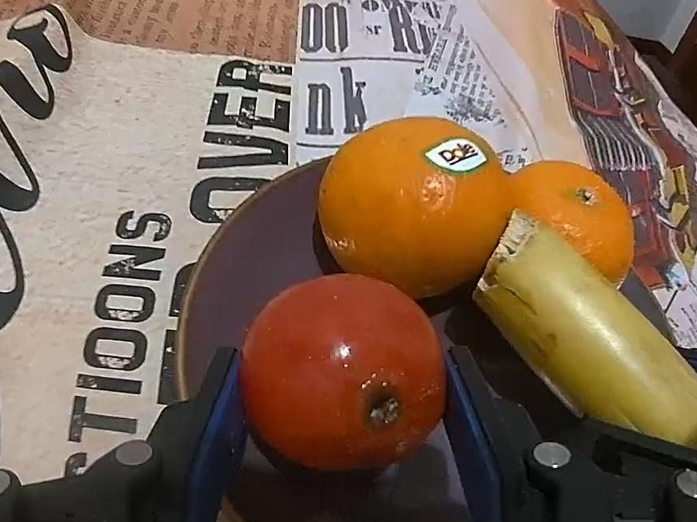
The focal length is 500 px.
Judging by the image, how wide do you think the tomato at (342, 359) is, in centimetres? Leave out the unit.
4.6

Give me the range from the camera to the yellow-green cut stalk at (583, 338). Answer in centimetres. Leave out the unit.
13.1

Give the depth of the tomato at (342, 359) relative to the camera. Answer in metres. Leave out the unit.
0.096

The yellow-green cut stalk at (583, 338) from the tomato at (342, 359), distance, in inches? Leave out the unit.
3.1

